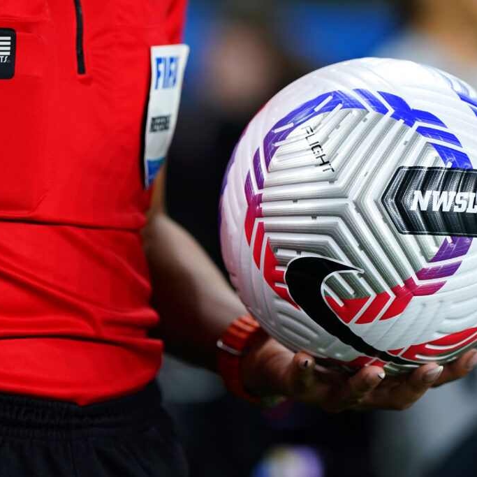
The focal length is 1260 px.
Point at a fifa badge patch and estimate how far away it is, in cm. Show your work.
Position in the image: (163, 105)
Edges: (147, 187), (172, 46)
Apparent span = sqrt((172 - 147)^2 + (187 - 46)^2) = 143 px
Physical span ≈ 10.6 cm
Depth = focal length * physical span / apparent span = 1260 * 10.6 / 143 = 93.4 cm
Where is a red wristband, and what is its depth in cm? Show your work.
Position in the image: (237, 353)
Edges: (233, 393), (243, 316)
Apparent span = sqrt((243 - 233)^2 + (393 - 316)^2) = 78 px
Physical span ≈ 6.2 cm
Depth = focal length * physical span / apparent span = 1260 * 6.2 / 78 = 100.2 cm
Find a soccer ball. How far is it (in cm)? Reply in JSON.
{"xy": [378, 216], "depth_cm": 81.8}
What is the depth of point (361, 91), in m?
0.85
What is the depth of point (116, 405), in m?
0.88
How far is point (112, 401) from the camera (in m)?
0.88
